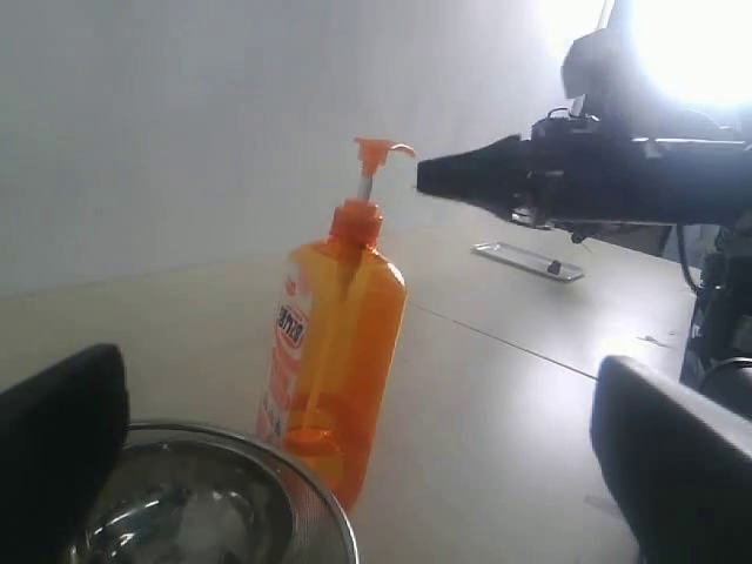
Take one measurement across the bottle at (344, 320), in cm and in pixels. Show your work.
Real span ~ 8.1 cm
Opposite edges: (279, 305), (398, 333)
Span in pixels = sqrt((398 - 279)**2 + (333 - 305)**2) = 122 px
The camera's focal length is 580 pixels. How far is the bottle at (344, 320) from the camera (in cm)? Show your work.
Distance = focal length * real span / span in pixels = 580 * 8.1 / 122 = 38.5 cm
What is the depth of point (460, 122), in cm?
145.9
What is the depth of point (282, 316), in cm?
38.5
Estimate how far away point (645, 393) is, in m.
0.103
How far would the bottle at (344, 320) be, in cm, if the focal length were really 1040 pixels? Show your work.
Distance = focal length * real span / span in pixels = 1040 * 8.1 / 122 = 69.0 cm
